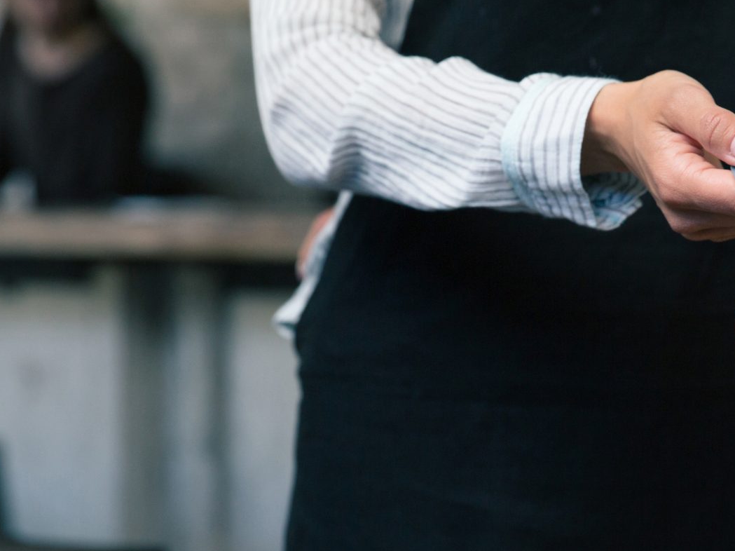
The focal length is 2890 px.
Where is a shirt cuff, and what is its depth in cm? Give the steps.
Location: (560, 156)
Edge pixels: (524, 80), (600, 228)
Size in the image = √((600 - 524)² + (228 - 80)²) = 166 px
Real size ≈ 9.1 cm
Distance = focal length · real size / size in the image = 2890 · 9.1 / 166 = 158.4 cm
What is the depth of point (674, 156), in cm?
148.0
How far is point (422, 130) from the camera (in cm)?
163.0
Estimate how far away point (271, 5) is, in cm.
169.4
